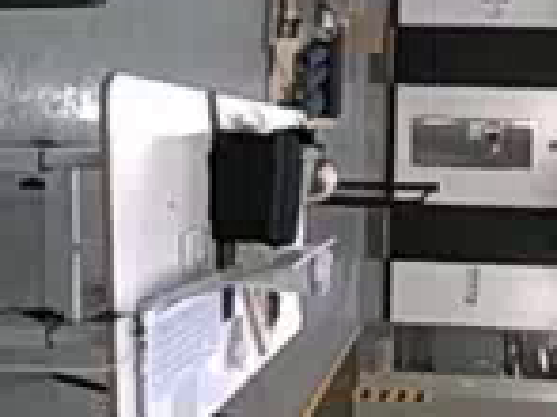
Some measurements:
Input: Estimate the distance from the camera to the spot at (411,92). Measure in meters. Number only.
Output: 9.36
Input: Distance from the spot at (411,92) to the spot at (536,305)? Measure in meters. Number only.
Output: 2.89
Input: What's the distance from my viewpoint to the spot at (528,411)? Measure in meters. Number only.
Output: 7.55
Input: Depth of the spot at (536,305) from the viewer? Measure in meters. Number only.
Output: 9.34
